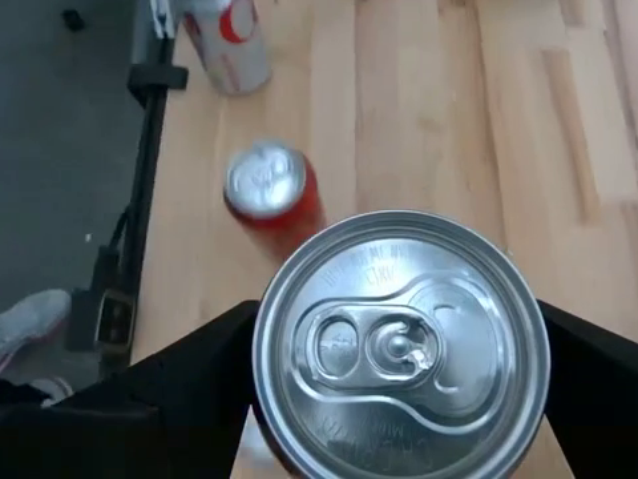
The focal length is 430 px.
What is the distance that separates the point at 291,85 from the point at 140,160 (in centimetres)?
17.0

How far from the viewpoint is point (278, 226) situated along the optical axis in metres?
0.29

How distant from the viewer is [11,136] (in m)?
1.47

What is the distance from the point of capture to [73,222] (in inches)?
53.32

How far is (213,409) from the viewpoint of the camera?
78 mm

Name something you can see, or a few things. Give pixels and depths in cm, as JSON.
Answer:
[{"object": "red canned beverage", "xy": [399, 349], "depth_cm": 7.8}]

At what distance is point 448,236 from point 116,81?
1.68 metres

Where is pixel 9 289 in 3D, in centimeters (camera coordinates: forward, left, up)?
(130.2, 88.2, -14.4)

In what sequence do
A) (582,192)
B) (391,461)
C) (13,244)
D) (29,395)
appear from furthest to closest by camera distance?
1. (13,244)
2. (29,395)
3. (582,192)
4. (391,461)

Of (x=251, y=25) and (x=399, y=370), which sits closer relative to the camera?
(x=399, y=370)

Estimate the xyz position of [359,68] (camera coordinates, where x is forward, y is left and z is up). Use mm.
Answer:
(456, -44, 181)

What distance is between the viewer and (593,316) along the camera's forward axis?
35.6 cm

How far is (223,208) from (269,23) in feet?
0.73

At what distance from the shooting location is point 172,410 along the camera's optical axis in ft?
0.21

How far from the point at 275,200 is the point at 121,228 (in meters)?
0.20

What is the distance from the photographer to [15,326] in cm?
118.8

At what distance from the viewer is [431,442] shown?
7.2 centimetres

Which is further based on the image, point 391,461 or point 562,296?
point 562,296
